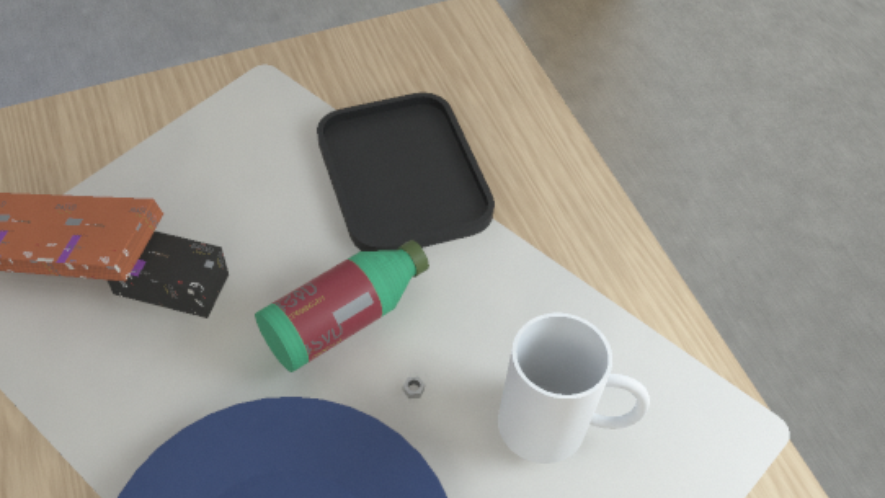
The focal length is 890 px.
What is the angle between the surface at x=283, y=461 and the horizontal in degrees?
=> approximately 17 degrees
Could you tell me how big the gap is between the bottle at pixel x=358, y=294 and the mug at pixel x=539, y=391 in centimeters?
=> approximately 12 cm
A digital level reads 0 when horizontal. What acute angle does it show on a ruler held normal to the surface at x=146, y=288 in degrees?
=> approximately 0 degrees
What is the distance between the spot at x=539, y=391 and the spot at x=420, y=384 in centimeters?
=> approximately 14 cm
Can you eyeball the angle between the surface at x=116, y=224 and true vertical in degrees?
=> approximately 75 degrees
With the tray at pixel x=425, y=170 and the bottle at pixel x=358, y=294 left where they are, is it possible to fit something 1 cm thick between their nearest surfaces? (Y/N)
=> Y
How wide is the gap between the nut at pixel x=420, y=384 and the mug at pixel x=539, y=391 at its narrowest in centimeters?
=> approximately 6 cm
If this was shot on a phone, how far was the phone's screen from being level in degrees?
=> approximately 38 degrees
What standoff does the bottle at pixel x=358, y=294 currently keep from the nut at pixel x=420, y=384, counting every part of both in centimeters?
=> approximately 6 cm
